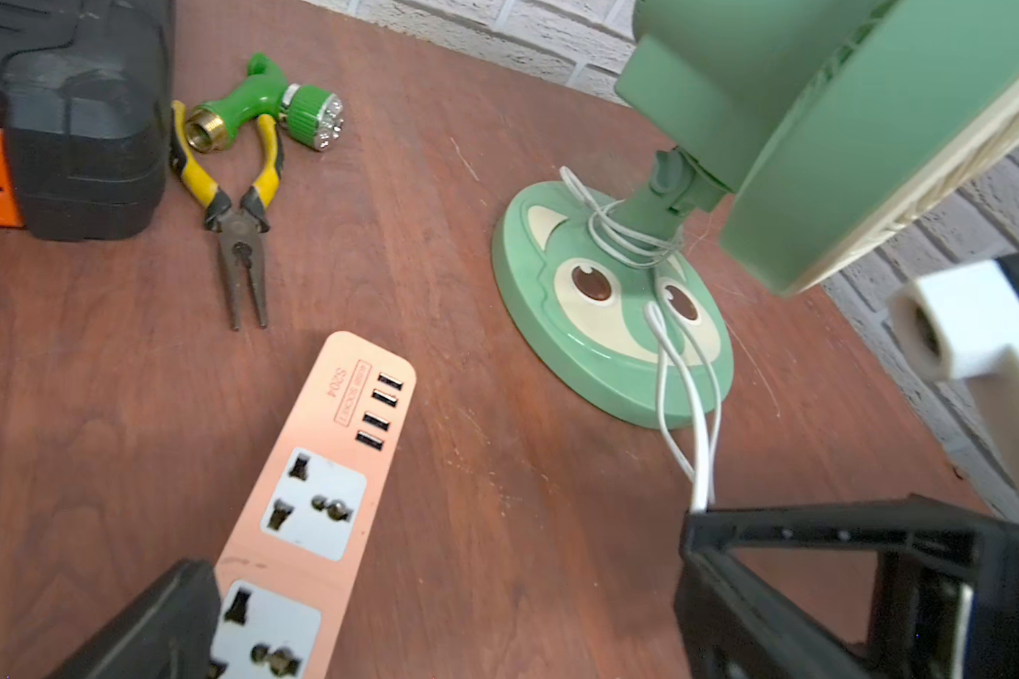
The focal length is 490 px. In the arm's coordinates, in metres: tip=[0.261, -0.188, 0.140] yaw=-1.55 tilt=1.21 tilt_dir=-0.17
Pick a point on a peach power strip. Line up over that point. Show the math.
Peach power strip: at (287, 566)
Spot straight below the gripper: (320, 634)
Error right in the image ≈ -0.015 m
Error up in the image ≈ 0.018 m
Image right, in the arm's axes = (cos(yaw), sin(yaw)) = (cos(-1.55), sin(-1.55)) = (0.021, -1.000)
Image up, in the arm's axes = (-sin(yaw), cos(yaw)) = (1.000, 0.021)
Move = error right · image right + error up · image up = -0.015 · (0.021, -1.000) + 0.018 · (1.000, 0.021) = (0.018, 0.015) m
New position = tip + move = (0.261, -0.188) + (0.018, 0.015) = (0.279, -0.173) m
Length of the move = √(0.018² + 0.015²) = 0.023 m
Lined up before the move (within 0.02 m)? 0.023 ≥ 0.02, so no
